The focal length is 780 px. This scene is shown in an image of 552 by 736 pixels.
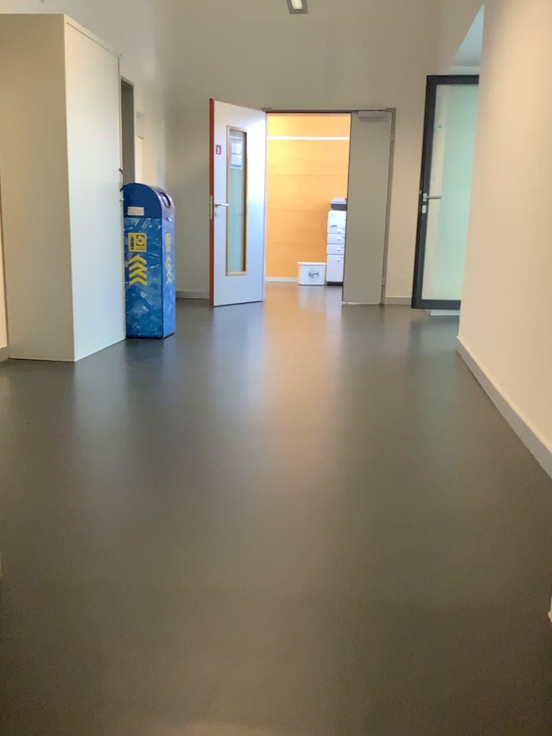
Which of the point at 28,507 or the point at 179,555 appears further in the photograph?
the point at 28,507

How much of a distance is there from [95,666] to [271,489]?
1.09m

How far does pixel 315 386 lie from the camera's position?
393 cm

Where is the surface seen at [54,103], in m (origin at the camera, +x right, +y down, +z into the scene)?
(-1.23, -1.47, 4.38)

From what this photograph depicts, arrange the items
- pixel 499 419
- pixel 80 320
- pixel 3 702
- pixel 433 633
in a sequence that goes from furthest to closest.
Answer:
pixel 80 320 > pixel 499 419 > pixel 433 633 > pixel 3 702

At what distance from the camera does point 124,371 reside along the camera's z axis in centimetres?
434

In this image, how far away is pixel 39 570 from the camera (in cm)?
180

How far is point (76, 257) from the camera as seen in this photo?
4617mm

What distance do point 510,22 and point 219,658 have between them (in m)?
3.39

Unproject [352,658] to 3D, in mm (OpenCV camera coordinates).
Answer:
(145, 551, 1463)

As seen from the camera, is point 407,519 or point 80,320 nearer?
point 407,519

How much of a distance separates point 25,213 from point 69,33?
1046 millimetres

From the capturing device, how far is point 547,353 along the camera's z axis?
270 cm

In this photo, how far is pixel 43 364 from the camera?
179 inches

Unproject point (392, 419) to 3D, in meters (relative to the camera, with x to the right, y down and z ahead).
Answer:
(0.50, 0.22, 3.31)

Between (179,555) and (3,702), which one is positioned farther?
(179,555)

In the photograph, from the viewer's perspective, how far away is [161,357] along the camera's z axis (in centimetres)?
481

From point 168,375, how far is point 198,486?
6.04ft

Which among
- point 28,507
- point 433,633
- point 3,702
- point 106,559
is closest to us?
point 3,702

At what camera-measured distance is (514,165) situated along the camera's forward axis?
3.72 metres

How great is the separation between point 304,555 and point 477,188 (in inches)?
109

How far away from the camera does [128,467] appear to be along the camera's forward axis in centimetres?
261

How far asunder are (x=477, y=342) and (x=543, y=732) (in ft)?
10.1
